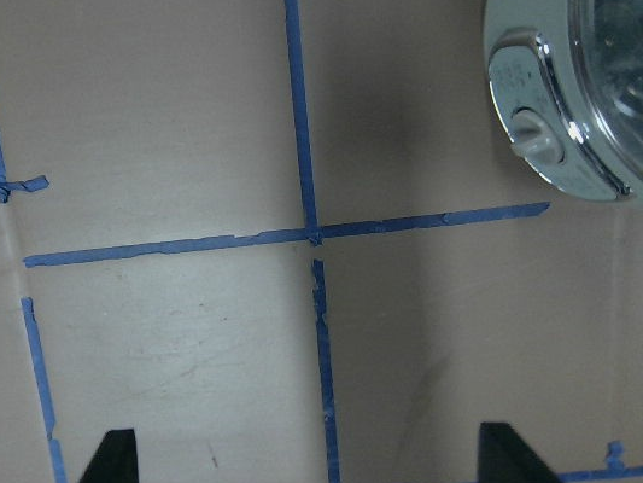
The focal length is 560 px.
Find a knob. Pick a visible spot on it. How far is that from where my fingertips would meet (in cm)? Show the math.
Where the fingertips would meet: pixel (303, 440), depth ≈ 16.0 cm
Knob: pixel (537, 144), depth ≈ 34.2 cm
Forward = object depth - fingertip depth = 34.2 - 16.0 = 18.2 cm
Right of the fingertips ≈ 15.7 cm
Down from the fingertips ≈ -11.5 cm
Straight-line distance = sqrt(forward^2 + right^2 + down^2) = sqrt(18.2^2 + 15.7^2 + (-11.5)^2) = 26.6 cm
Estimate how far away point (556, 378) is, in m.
0.463
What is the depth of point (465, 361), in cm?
46.1
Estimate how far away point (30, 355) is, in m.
0.469
